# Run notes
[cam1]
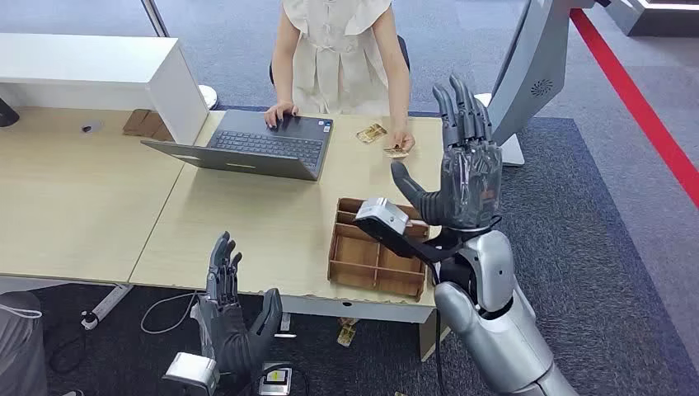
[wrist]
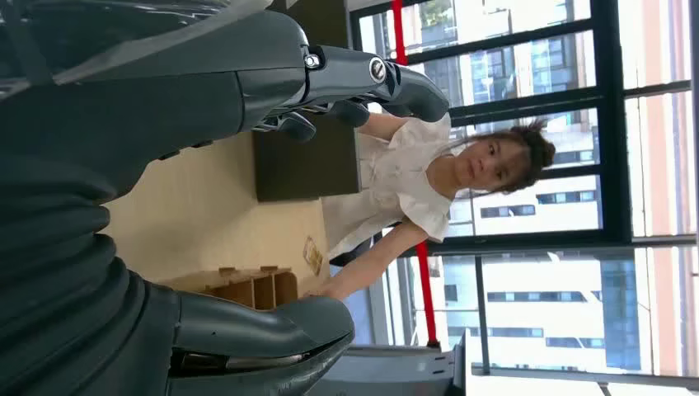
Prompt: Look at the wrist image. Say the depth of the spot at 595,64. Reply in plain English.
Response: That's 2.31 m.

